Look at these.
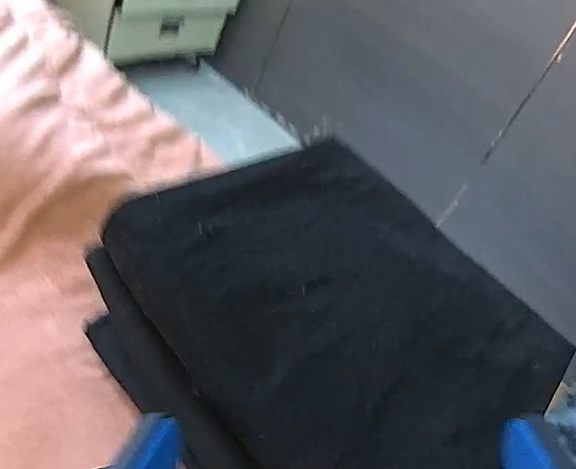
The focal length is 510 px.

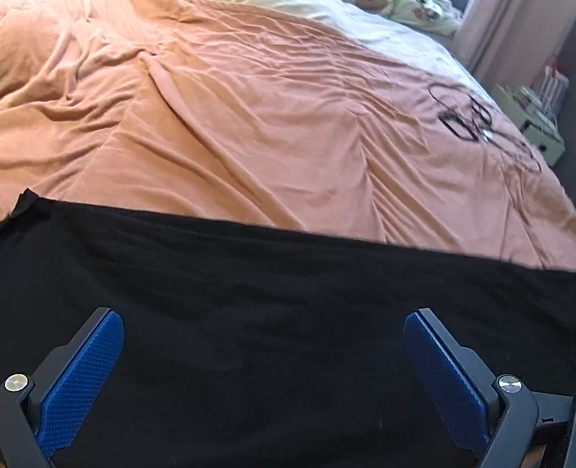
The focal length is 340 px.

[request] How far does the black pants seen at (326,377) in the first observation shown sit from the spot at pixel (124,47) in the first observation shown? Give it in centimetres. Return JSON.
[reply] {"result_cm": 116.8}
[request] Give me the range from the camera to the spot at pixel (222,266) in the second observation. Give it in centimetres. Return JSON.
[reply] {"result_cm": 30.7}
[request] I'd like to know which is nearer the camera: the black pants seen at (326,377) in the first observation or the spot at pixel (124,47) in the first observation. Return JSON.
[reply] {"result": "black pants seen at (326,377) in the first observation"}
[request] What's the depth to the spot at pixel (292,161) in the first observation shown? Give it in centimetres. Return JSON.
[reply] {"result_cm": 39.1}
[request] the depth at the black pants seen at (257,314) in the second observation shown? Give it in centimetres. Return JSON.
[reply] {"result_cm": 28.6}
